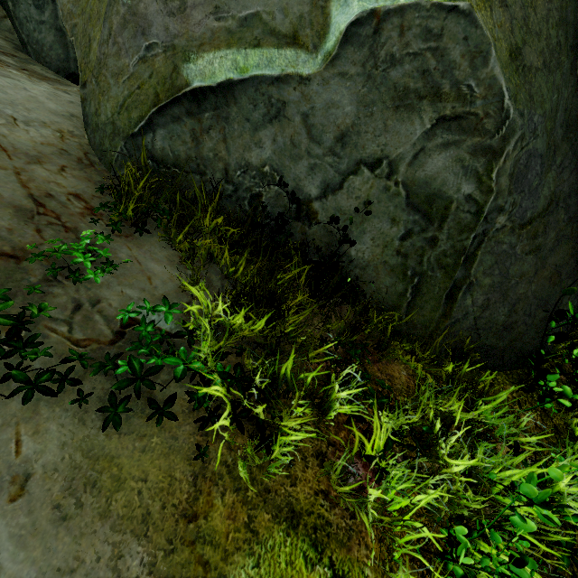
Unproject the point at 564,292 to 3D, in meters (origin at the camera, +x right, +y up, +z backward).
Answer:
(2.24, -0.03, -2.35)

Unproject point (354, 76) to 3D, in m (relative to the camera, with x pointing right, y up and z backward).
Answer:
(0.52, 1.68, -2.29)

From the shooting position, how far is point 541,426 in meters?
2.44

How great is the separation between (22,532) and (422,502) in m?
1.85

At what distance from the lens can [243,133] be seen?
2.71 meters

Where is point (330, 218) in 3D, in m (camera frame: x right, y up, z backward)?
(0.38, 0.64, -2.62)

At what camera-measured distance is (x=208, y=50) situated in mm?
2484

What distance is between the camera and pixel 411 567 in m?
1.57

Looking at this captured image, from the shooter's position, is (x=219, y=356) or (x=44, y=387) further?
(x=219, y=356)

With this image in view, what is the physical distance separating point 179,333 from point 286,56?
2.35m

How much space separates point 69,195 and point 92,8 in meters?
2.10

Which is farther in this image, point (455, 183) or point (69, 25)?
point (69, 25)

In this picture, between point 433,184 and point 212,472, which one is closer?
point 212,472

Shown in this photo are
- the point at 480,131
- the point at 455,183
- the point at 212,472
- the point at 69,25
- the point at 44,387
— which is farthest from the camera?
the point at 69,25

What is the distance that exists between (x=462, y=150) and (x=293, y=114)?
1443mm

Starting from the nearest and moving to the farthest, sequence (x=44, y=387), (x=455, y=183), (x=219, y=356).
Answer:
(x=44, y=387) < (x=219, y=356) < (x=455, y=183)

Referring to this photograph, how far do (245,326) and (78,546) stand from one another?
1250 millimetres

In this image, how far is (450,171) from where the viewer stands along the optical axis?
2.47 m

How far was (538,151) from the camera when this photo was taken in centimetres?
251

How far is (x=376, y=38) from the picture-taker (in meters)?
2.12

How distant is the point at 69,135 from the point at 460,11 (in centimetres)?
342

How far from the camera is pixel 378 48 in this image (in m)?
2.15

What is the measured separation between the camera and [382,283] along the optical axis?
2771 millimetres
